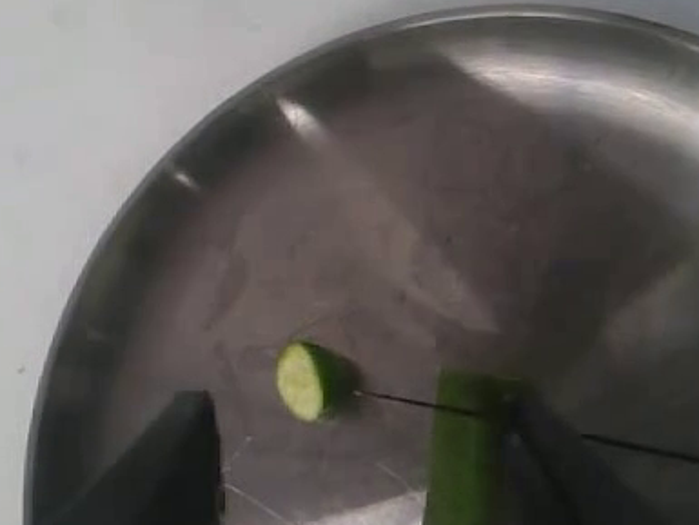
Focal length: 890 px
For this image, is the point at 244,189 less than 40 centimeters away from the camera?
Yep.
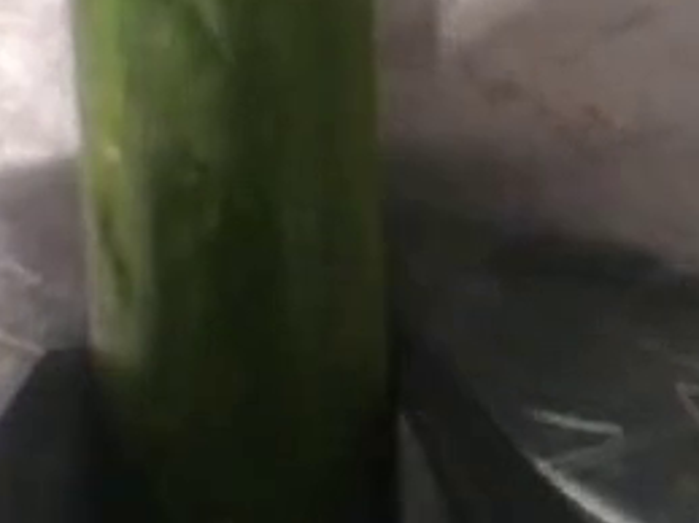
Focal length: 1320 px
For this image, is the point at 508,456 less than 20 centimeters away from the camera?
Yep.
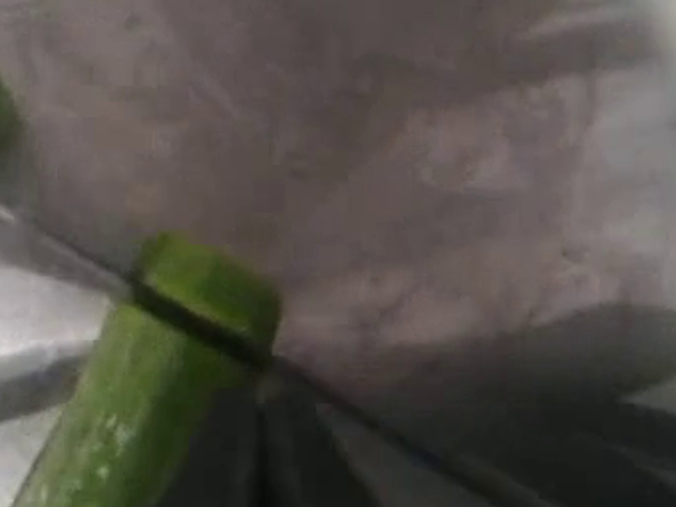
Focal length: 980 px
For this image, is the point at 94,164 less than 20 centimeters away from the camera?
Yep.
